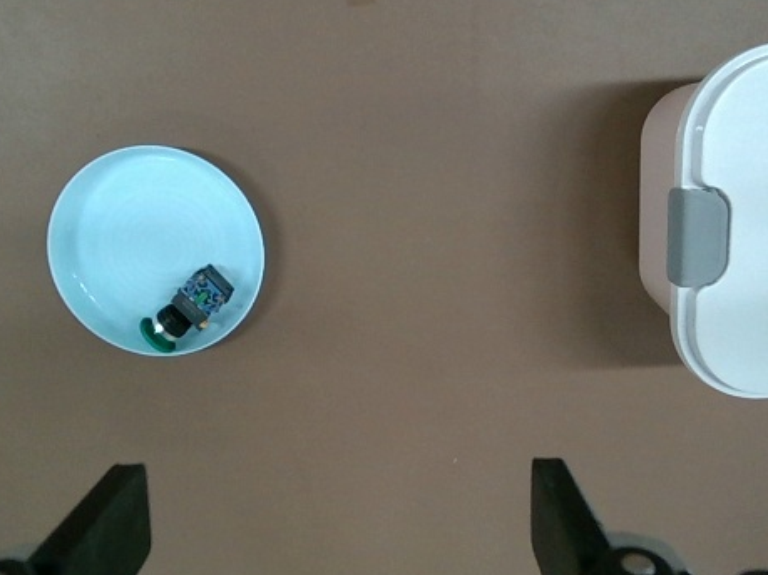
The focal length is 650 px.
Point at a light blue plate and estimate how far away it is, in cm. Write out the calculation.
Position in the image: (148, 214)
Edge pixels: (47, 250), (263, 250)
Span in the image = 263 - 47 = 216 px
Real span ≈ 18.4 cm
Depth = focal length * real span / span in the image = 650 * 18.4 / 216 = 55.4 cm
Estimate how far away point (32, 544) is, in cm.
62.5
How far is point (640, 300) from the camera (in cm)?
57.8
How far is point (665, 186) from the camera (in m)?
0.445
